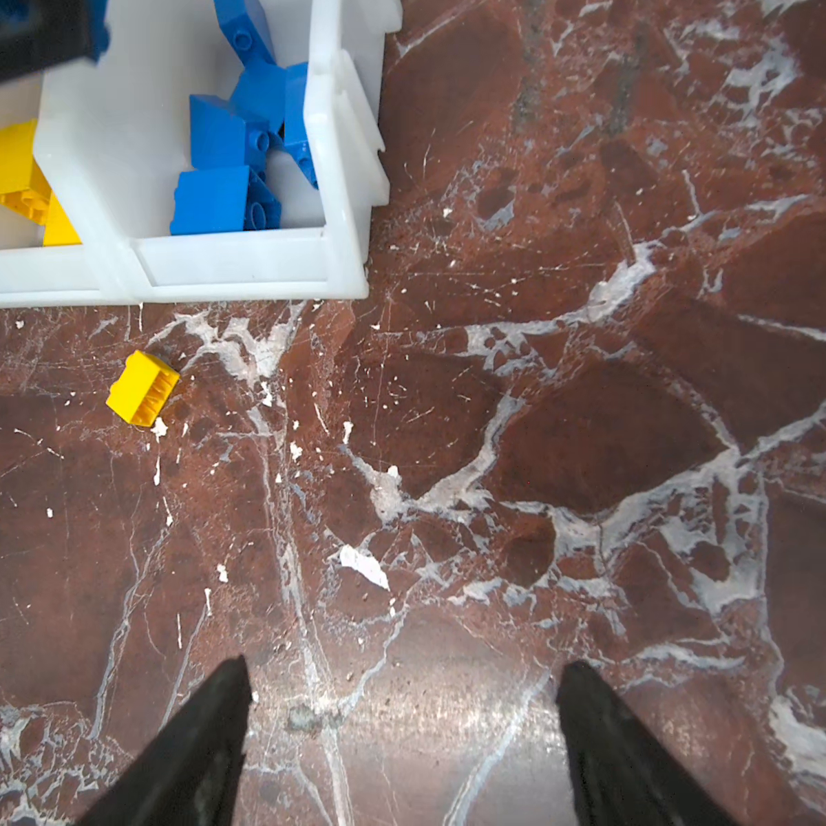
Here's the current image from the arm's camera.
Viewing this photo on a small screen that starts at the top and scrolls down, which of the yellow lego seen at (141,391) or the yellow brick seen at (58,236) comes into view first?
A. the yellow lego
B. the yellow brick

B

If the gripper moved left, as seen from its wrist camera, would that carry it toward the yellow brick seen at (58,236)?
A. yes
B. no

A

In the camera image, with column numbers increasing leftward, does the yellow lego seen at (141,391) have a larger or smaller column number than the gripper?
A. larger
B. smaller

A

